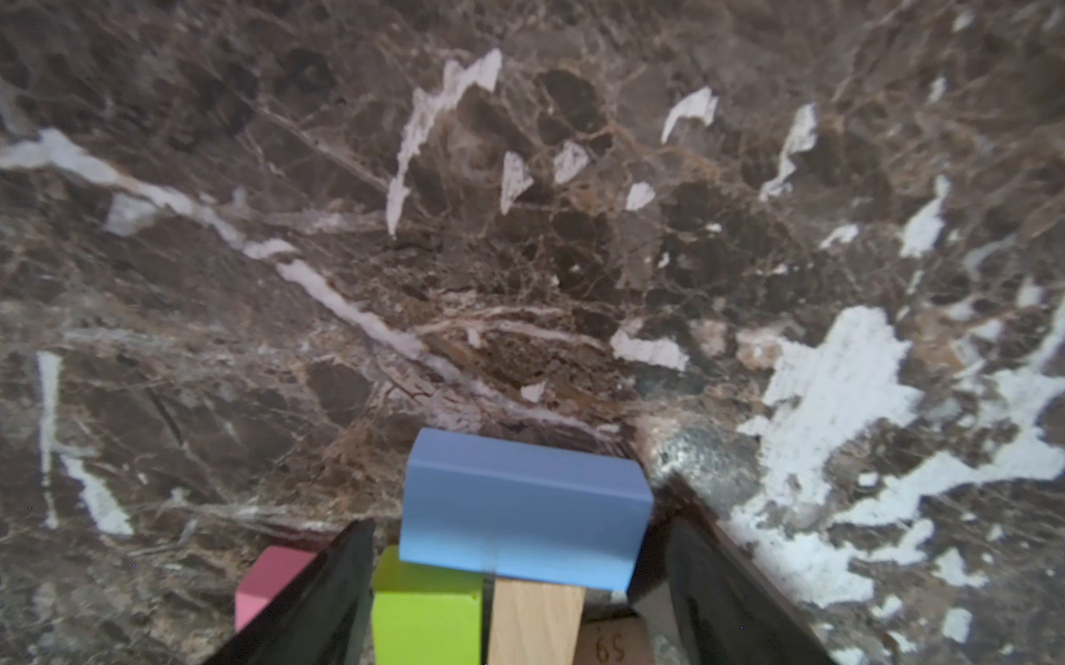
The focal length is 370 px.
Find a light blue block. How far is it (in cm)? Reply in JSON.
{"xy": [512, 509], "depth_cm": 9.1}
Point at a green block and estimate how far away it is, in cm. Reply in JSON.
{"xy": [427, 599], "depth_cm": 9.9}
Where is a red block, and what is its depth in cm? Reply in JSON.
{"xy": [279, 564], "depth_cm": 10.8}
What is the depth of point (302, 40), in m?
0.077
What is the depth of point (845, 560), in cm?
11.4
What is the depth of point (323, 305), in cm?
9.2
